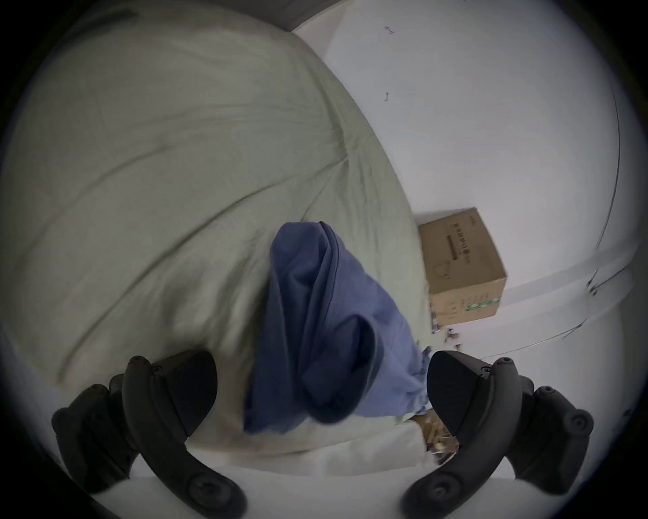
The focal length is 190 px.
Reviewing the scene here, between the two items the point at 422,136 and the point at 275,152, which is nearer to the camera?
the point at 275,152

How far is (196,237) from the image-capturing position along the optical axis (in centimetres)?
8.5

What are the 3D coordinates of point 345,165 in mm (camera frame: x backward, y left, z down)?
(-298, -36, -160)

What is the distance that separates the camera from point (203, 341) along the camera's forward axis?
76 mm

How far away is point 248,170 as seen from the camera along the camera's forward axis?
0.12 m

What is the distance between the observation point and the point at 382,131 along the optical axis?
0.89 metres

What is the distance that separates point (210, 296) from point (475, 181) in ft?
4.80

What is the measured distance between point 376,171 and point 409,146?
68.6 centimetres

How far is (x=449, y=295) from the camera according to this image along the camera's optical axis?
94.5 cm

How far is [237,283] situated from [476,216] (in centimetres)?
151.3

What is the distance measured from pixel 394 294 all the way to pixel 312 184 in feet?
0.89

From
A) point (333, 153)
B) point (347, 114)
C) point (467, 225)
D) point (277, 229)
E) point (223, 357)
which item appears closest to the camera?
point (223, 357)

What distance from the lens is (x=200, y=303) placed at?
8.0 centimetres

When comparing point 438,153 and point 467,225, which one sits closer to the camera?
point 438,153

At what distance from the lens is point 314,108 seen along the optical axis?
0.26 meters

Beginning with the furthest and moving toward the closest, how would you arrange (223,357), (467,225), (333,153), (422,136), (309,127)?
(467,225) > (422,136) > (333,153) > (309,127) > (223,357)

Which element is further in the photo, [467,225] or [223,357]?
[467,225]

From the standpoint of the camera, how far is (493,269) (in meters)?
0.80

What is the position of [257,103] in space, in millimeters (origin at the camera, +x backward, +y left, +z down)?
(-146, 69, -162)

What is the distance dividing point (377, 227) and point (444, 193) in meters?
1.10

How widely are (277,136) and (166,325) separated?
18.3cm

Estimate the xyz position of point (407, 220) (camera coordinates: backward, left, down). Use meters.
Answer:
(-0.801, -0.374, -0.180)

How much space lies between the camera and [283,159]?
0.531 ft
